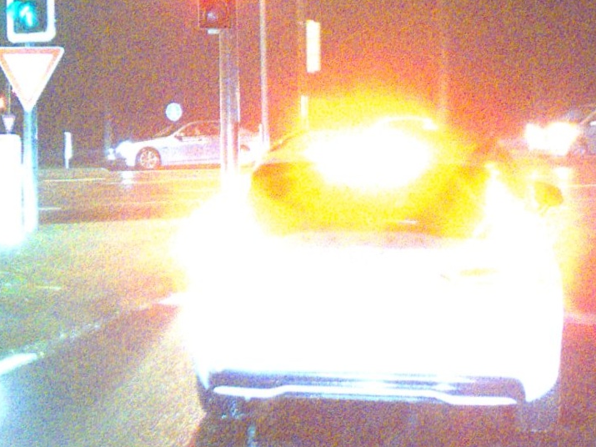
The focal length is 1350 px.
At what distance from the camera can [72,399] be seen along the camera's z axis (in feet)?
24.3

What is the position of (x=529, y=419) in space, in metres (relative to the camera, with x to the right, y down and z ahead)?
(1.07, 0.85, 6.24)

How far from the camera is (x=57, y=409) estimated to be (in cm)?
727

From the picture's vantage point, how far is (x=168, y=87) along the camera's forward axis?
5109cm

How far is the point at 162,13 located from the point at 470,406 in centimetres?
5733

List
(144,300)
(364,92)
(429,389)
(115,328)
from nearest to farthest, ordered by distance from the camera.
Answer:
(429,389), (115,328), (144,300), (364,92)

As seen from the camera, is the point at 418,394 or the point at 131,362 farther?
the point at 131,362

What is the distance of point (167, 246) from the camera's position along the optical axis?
1454cm

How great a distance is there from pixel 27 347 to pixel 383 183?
411 centimetres

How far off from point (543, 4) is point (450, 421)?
2423 inches

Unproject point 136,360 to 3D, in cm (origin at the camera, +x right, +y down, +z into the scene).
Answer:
(-102, 82, 861)

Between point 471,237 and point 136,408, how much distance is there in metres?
2.28

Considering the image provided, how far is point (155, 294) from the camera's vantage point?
11163 millimetres

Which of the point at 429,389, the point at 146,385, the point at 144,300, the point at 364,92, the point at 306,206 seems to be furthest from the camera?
the point at 364,92

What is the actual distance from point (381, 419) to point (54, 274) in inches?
260

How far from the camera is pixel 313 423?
19.5 ft

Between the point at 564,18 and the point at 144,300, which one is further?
the point at 564,18

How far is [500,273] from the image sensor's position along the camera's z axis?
5979mm

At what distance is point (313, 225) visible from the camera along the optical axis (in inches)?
240

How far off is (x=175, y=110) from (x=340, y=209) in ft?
149

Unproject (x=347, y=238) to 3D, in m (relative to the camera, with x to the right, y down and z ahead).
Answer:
(0.22, 0.06, 5.96)

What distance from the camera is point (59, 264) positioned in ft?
41.6

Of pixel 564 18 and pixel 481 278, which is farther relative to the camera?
pixel 564 18
